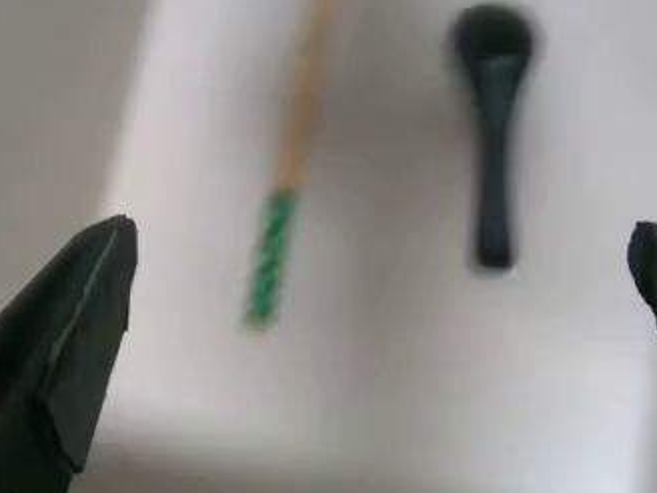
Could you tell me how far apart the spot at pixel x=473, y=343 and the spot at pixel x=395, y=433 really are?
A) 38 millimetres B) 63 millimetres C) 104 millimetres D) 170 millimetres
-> B)
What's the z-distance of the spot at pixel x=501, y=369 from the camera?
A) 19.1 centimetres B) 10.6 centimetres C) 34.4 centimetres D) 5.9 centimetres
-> C)
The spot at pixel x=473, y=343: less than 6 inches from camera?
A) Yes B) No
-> B)
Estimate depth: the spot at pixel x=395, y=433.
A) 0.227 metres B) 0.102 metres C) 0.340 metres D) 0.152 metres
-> C)
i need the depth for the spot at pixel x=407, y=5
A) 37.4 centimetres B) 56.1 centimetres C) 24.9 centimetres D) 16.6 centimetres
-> A)
